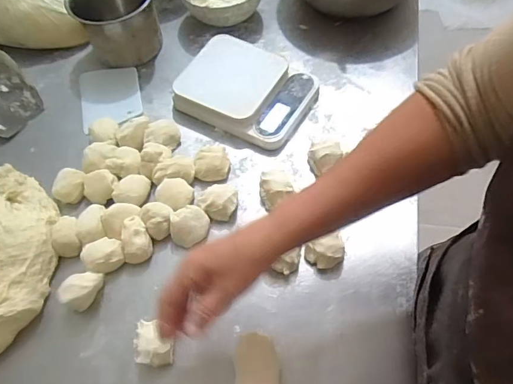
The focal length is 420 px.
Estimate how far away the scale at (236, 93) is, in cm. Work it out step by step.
Endpoints: (187, 65), (305, 118)
Physical size ≈ 19.6 cm
Apparent size = √((305 − 187)² + (118 − 65)²) = 129 px
Distance from the camera = focal length × physical size ÷ apparent size = 420 × 19.6 ÷ 129 = 63.8 cm
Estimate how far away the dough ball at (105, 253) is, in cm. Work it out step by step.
Endpoints: (79, 255), (124, 255)
Physical size ≈ 5.6 cm
Apparent size = 124 − 79 = 45 px
Distance from the camera = focal length × physical size ÷ apparent size = 420 × 5.6 ÷ 45 = 52.3 cm
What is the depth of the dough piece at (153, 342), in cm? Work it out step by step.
Endpoints: (153, 320), (153, 367)
Physical size ≈ 5.4 cm
Apparent size = 367 − 320 = 47 px
Distance from the camera = focal length × physical size ÷ apparent size = 420 × 5.4 ÷ 47 = 48.3 cm
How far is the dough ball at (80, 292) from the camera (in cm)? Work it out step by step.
Endpoints: (57, 289), (101, 289)
Physical size ≈ 5.3 cm
Apparent size = 101 − 57 = 44 px
Distance from the camera = focal length × physical size ÷ apparent size = 420 × 5.3 ÷ 44 = 50.6 cm
